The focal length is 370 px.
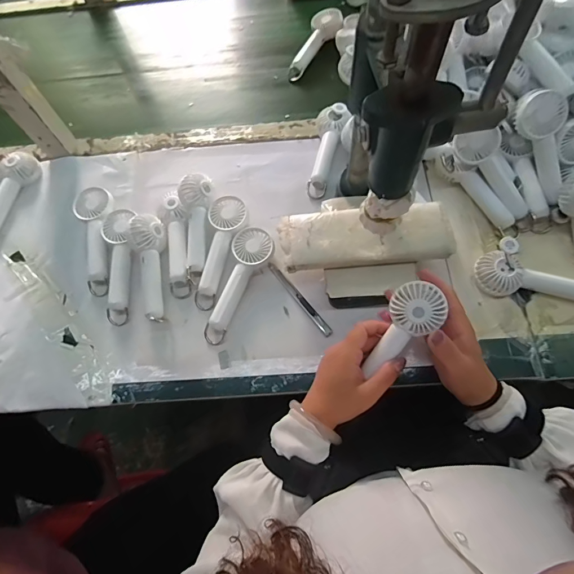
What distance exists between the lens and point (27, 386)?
47.3 centimetres

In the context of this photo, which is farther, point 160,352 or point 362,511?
point 160,352

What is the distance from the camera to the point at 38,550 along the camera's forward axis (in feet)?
1.67

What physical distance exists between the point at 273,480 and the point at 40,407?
31.3 centimetres

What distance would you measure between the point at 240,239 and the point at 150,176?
0.699 feet

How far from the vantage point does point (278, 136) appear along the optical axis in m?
0.61

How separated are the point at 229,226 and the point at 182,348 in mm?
180

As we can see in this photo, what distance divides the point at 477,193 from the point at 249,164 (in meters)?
0.35

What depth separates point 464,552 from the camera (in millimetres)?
231

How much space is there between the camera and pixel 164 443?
1.13 meters

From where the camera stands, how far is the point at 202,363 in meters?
0.47

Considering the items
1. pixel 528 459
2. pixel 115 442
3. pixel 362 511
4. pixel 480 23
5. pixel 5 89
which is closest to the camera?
pixel 480 23

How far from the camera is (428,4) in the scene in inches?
8.11

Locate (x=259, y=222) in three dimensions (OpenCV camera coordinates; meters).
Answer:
(-0.041, -0.098, 0.554)

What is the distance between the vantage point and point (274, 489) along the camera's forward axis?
0.37 m

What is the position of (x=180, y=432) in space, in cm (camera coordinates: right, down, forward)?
(-33.1, 45.2, 114.0)

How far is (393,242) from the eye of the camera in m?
0.47

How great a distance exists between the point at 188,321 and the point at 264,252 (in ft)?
0.46

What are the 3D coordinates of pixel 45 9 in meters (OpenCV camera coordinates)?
(-0.535, -0.617, 0.813)

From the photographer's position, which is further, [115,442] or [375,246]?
[115,442]

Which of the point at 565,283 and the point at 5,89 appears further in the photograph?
the point at 5,89

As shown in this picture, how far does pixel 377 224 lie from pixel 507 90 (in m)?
0.33

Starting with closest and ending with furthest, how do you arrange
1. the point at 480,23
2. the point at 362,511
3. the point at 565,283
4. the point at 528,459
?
the point at 480,23
the point at 362,511
the point at 528,459
the point at 565,283
